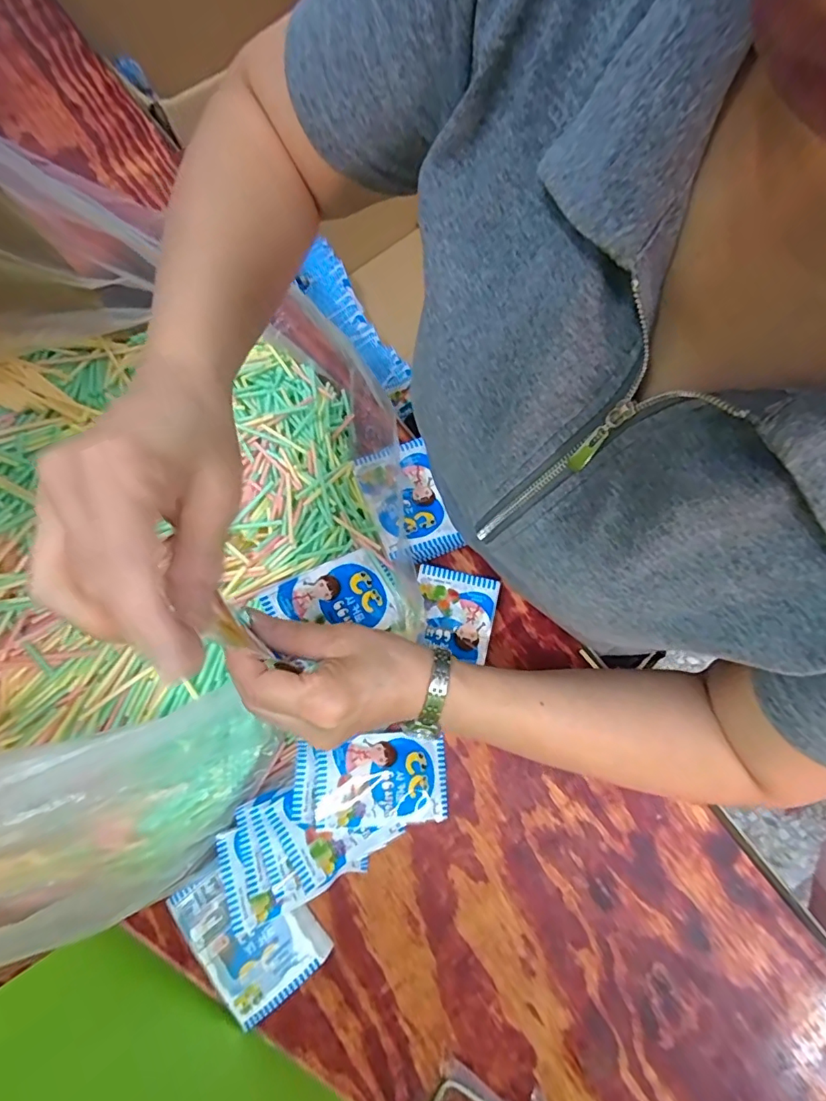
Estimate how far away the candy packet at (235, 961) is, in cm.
38.8
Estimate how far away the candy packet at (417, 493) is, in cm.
46.6
